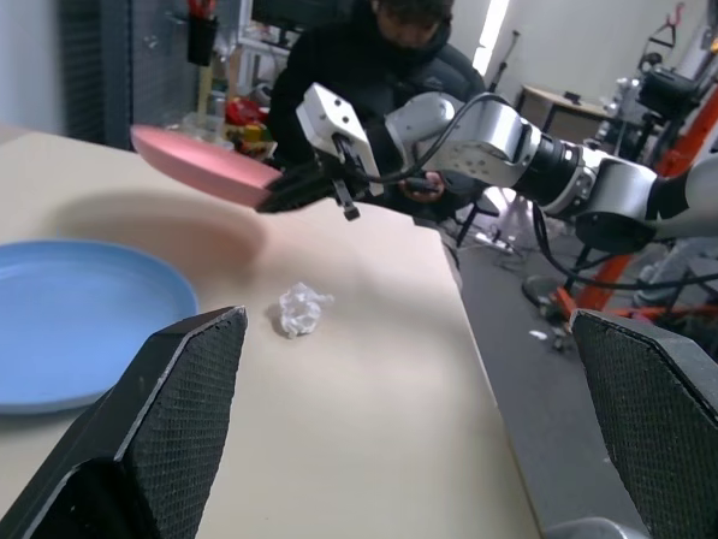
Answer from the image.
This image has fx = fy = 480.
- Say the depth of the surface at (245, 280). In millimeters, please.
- 467 mm
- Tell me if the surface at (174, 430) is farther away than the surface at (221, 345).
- no
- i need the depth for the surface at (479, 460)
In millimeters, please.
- 347 mm
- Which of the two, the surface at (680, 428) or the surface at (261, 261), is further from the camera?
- the surface at (261, 261)
